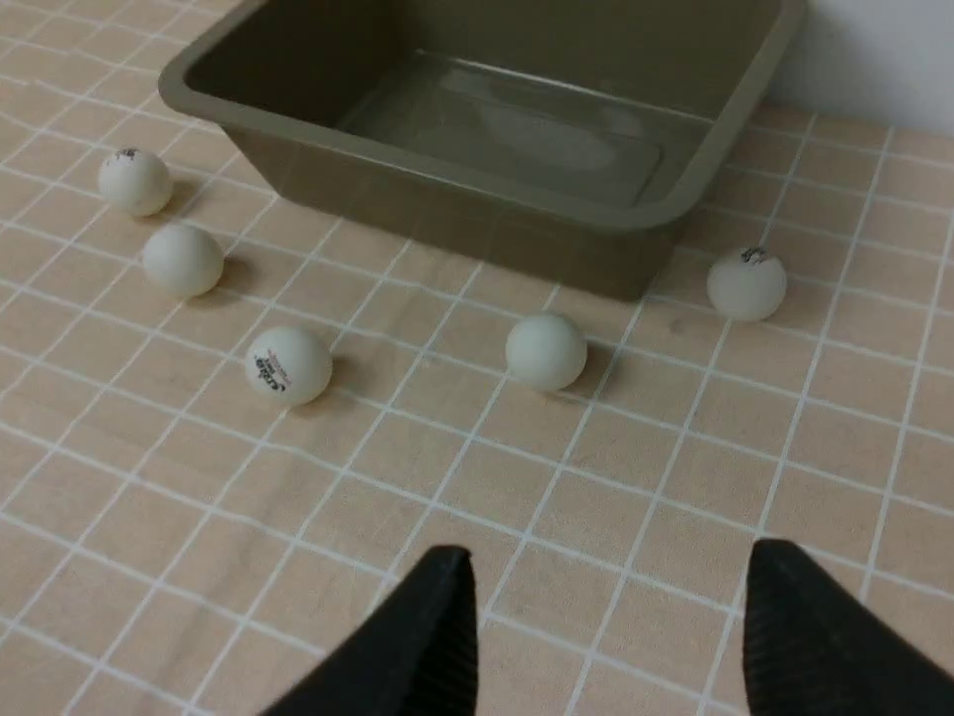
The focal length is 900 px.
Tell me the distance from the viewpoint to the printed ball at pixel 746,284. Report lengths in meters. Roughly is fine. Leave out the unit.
0.45
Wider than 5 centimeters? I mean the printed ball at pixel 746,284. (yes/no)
No
